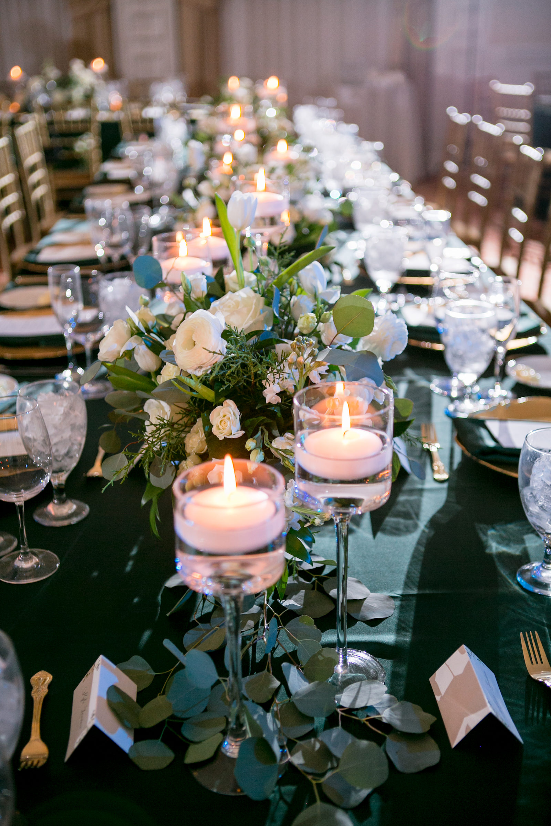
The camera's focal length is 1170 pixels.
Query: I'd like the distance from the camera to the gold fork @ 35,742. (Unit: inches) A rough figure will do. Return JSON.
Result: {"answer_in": 38}
